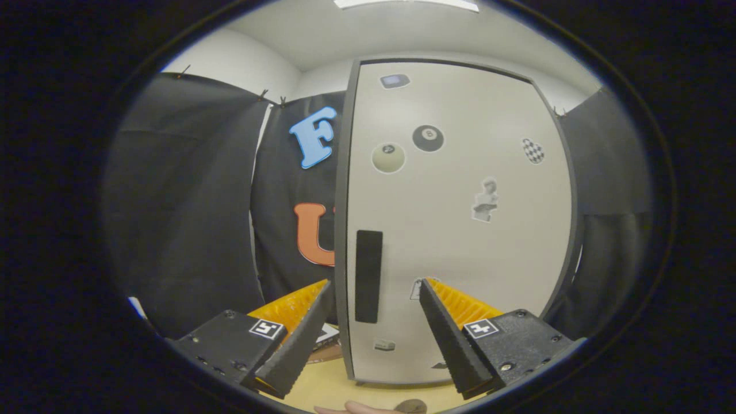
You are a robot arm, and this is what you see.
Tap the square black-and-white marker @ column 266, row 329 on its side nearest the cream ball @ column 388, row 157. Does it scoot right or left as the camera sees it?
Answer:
Left
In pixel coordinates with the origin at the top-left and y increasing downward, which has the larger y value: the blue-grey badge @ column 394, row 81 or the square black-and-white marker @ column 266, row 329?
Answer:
The square black-and-white marker
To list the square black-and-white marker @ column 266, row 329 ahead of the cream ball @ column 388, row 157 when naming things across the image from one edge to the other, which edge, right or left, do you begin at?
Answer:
Left
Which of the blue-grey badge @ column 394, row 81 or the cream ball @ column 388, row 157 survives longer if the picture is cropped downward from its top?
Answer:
The cream ball
